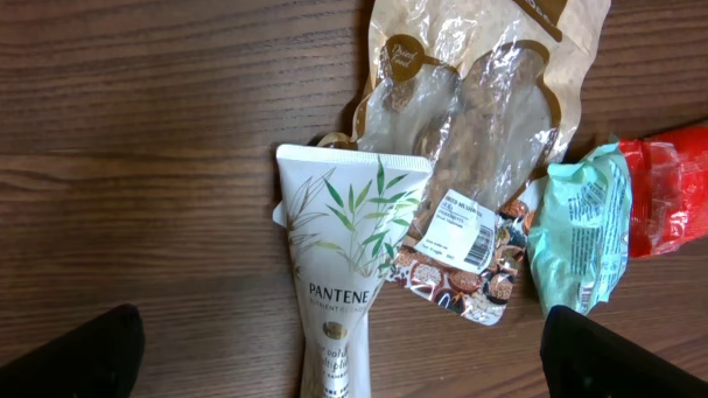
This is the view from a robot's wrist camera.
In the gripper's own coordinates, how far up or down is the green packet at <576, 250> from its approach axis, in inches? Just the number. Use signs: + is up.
-2.6
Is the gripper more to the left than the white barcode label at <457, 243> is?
yes
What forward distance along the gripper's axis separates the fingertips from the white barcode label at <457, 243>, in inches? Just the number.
4.4
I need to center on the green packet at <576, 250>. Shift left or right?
right
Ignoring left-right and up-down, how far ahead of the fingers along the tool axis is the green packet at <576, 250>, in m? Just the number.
0.128
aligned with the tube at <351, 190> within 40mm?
yes
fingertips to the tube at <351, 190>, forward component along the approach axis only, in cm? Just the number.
10.7
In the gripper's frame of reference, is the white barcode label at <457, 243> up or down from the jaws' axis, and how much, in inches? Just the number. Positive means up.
-2.0
